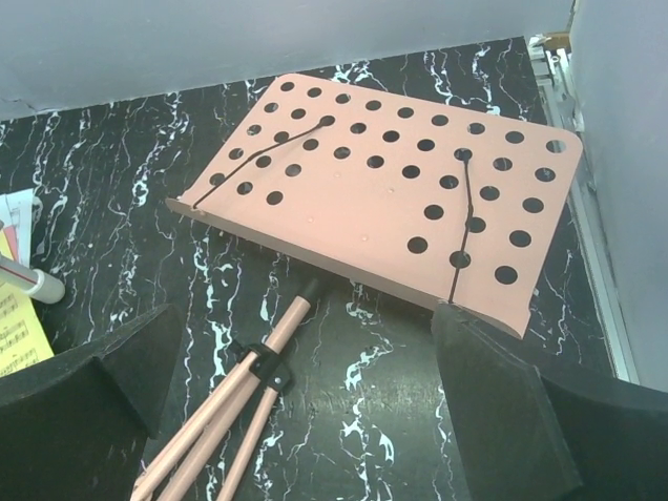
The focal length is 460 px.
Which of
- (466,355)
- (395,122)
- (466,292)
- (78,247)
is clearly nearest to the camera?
(466,355)

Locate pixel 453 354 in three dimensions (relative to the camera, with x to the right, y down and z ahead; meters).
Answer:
(0.033, 0.029, 0.129)

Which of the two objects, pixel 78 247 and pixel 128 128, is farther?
pixel 128 128

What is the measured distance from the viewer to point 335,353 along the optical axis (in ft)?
1.59

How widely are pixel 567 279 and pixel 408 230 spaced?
175mm

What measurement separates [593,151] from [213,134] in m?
0.48

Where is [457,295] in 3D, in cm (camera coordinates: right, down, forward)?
(11.1, 4.1, 41.7)

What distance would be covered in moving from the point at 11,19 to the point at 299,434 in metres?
0.65

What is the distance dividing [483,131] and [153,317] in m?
0.48

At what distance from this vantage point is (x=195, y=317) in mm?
529

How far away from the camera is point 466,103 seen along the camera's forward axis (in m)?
0.59

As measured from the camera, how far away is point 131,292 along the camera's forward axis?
55.8cm

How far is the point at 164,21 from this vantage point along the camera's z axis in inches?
23.51

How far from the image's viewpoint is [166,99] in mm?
690

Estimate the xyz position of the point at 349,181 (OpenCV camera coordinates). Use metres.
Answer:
(0.016, -0.077, 0.513)

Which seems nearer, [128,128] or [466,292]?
[466,292]

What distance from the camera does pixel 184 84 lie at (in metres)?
0.69

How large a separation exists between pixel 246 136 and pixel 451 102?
268 millimetres

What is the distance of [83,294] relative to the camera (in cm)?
56.9

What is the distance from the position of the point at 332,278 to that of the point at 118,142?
16.00 inches

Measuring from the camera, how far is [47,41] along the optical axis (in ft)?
2.03

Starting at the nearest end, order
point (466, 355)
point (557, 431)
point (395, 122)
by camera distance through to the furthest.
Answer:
point (557, 431) < point (466, 355) < point (395, 122)
